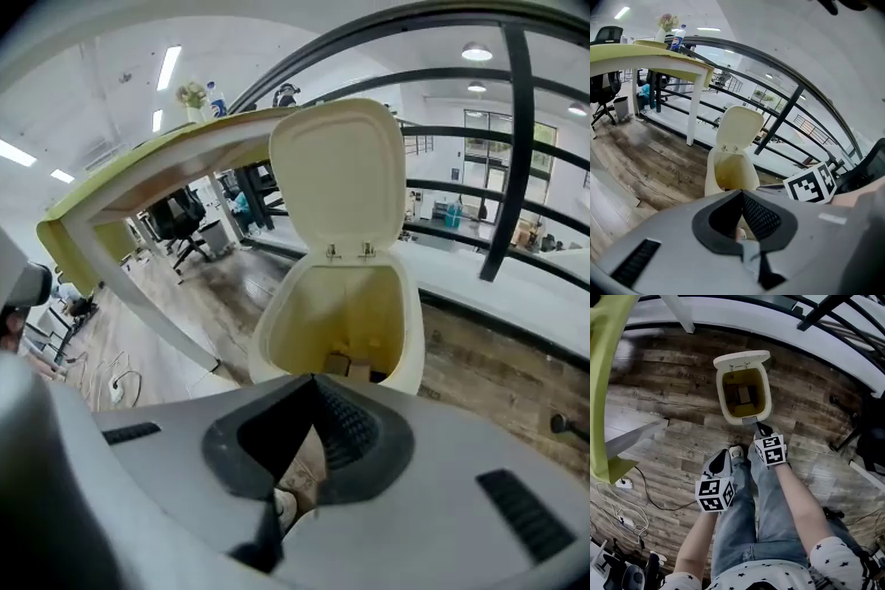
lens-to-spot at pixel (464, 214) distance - 397 cm
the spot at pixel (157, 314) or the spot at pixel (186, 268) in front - the spot at pixel (157, 314)
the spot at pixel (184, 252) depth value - 165 cm
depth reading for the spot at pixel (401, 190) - 19 cm
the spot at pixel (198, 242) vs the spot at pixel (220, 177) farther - the spot at pixel (198, 242)
